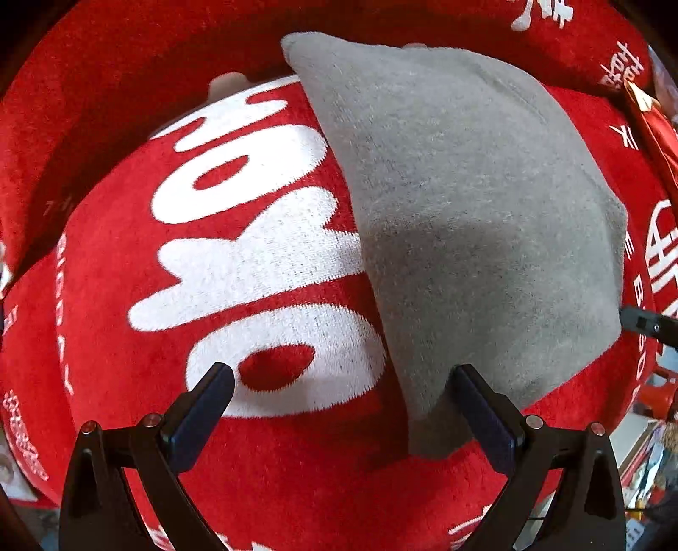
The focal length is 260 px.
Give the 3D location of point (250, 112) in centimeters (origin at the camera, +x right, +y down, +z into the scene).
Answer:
(-7.5, -14.6, 17.3)

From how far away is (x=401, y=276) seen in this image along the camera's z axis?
123mm

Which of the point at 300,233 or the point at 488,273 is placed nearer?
the point at 488,273

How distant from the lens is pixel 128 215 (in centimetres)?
16.2

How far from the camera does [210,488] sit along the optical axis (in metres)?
0.123

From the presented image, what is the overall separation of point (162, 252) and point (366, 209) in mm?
143

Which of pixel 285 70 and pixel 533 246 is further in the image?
pixel 285 70

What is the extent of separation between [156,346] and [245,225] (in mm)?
103

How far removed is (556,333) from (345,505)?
0.166 meters

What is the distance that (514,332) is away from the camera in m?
0.120

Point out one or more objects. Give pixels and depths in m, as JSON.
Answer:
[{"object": "grey knitted garment", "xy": [466, 212], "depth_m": 0.128}]

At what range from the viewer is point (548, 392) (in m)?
0.114

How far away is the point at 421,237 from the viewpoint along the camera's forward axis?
12.5 centimetres

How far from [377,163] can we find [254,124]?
11.4 centimetres

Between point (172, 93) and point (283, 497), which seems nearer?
point (283, 497)

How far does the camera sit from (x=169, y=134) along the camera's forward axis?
0.583 feet

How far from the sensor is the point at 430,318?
121 millimetres

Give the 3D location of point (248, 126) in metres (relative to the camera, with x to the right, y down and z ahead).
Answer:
(-0.073, -0.129, 0.170)
